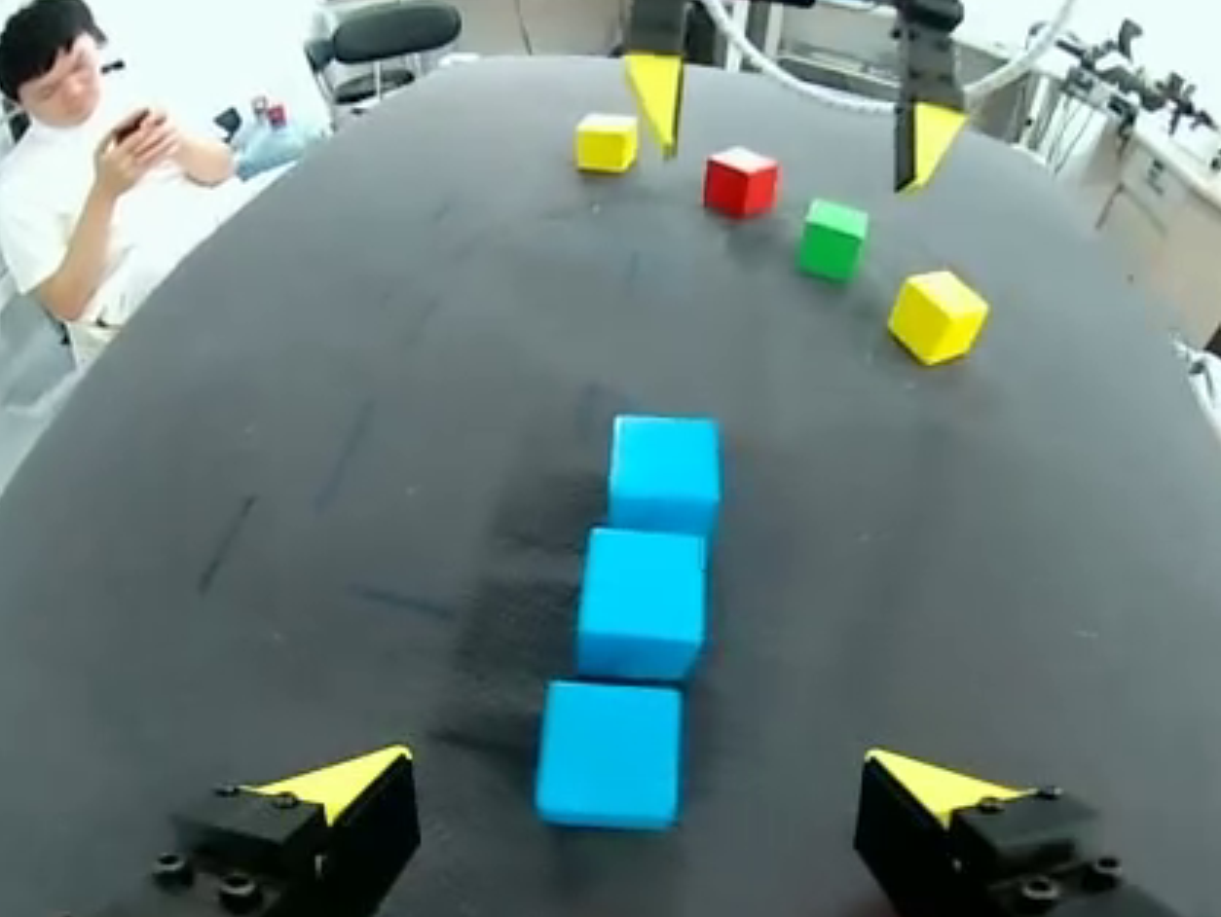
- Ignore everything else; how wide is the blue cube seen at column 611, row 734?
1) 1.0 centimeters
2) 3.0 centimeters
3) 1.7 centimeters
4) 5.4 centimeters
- 2
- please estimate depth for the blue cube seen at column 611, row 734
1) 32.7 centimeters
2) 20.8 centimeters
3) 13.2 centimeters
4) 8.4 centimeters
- 3
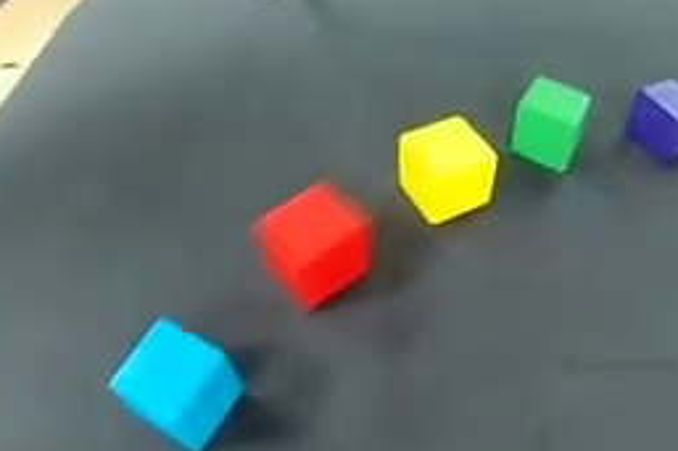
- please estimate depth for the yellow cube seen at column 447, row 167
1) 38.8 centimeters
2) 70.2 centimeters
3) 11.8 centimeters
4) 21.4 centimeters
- 4
